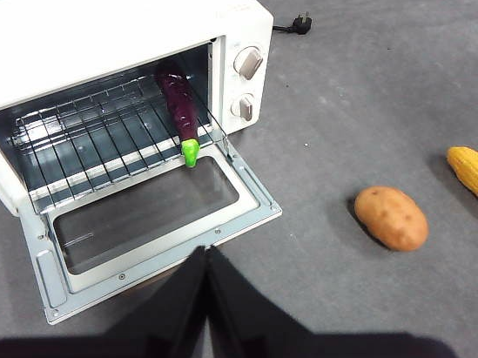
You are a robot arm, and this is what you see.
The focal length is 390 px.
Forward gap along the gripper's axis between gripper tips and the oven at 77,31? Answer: Along the gripper's pointing direction, the oven at 77,31 lies ahead of the fingertips by 14.2 in.
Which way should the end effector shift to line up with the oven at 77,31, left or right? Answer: The side of the gripper that the oven at 77,31 is on is the left.
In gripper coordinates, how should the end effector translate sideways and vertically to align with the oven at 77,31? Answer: The in-plane displacement from the gripper axis to the oven at 77,31 amounts to 5.6 in left and 2.8 in up.
